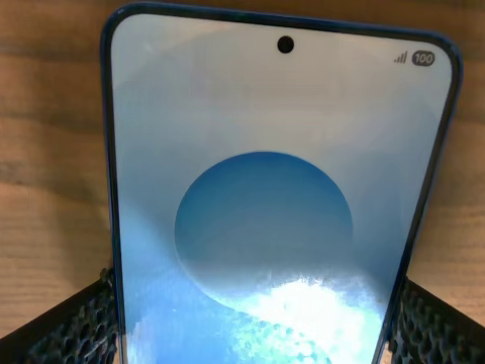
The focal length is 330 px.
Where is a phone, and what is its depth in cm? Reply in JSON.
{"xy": [279, 112], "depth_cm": 7.6}
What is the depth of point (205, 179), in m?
0.082
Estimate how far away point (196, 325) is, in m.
0.096
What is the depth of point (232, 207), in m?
0.084
